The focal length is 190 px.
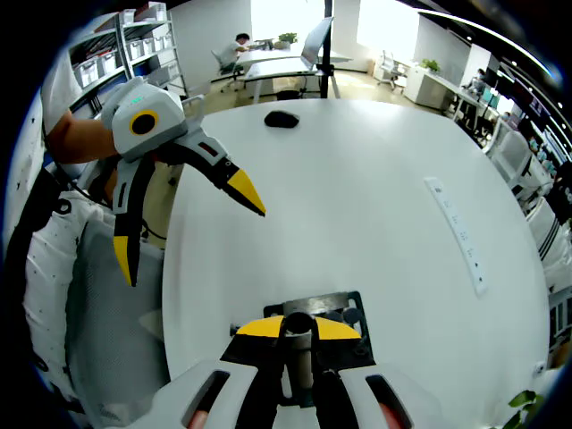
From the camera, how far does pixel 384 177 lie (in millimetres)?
370

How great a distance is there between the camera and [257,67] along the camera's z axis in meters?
0.583

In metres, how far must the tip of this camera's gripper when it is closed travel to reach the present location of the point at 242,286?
0.159

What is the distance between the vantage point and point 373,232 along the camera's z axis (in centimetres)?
30.4

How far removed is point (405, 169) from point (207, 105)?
2968 mm

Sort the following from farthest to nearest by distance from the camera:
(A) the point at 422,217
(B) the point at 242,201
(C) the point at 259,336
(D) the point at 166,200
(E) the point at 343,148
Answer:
(D) the point at 166,200
(E) the point at 343,148
(A) the point at 422,217
(B) the point at 242,201
(C) the point at 259,336

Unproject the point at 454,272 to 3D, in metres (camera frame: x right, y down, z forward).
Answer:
(0.303, 0.082, 0.260)

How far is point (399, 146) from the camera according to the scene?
1.432 ft

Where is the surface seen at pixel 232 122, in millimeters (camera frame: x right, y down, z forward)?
(-189, -322, 490)

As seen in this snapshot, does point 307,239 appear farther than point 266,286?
Yes

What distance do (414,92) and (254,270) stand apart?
13.081 ft

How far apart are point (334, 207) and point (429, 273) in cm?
20.9

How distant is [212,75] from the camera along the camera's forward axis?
254.2 centimetres

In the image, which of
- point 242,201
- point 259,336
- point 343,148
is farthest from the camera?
point 343,148

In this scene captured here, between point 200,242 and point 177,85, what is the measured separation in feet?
10.859

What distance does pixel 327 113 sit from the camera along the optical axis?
0.509m

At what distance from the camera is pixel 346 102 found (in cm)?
56.7

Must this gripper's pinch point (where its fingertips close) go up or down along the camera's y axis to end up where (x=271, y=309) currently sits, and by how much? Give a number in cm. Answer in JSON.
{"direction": "down", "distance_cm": 4.8}

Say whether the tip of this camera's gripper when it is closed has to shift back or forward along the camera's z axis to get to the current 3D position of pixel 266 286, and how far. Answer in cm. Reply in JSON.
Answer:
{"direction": "forward", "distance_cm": 13.6}

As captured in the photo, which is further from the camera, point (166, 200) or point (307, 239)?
point (166, 200)

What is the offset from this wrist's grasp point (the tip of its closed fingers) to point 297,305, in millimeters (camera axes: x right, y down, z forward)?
(-1, 27, 83)

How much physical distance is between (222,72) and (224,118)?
2.894 m

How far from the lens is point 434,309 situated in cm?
23.2

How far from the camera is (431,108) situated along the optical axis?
247.3 centimetres

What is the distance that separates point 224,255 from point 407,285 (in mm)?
297

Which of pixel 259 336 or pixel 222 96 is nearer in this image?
pixel 259 336

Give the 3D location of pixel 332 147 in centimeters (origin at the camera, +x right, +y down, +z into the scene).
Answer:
(9.1, -19.6, 41.8)
